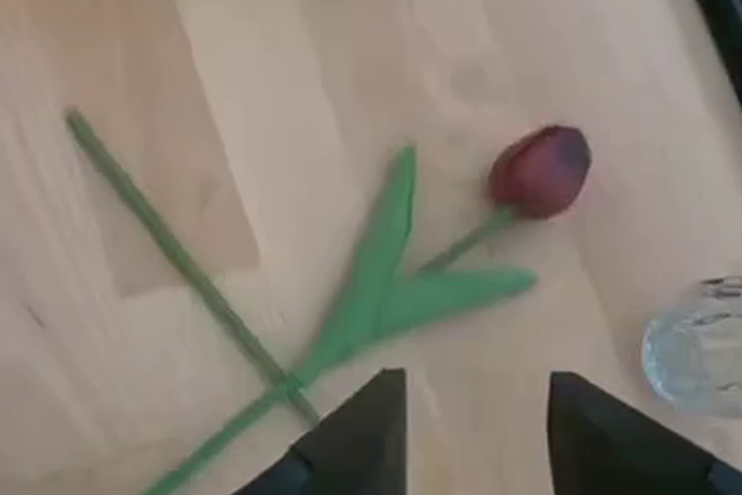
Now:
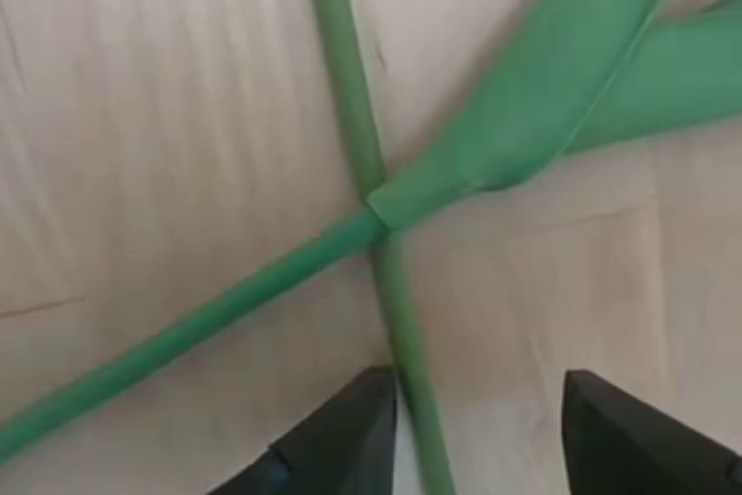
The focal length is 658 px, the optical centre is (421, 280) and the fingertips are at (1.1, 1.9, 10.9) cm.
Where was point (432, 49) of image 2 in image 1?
[298, 314]
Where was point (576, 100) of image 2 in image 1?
[373, 314]
